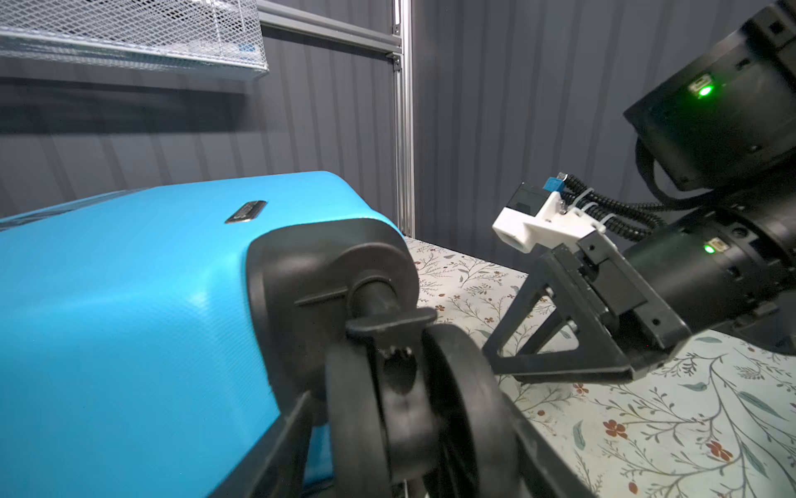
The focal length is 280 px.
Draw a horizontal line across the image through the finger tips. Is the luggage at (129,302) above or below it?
Above.

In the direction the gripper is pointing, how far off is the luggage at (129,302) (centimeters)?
About 0.8 centimeters.

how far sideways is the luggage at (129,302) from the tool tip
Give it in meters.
Left: 0.081 meters.

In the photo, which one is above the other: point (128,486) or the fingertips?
The fingertips.

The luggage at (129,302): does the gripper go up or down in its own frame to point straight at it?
Up.

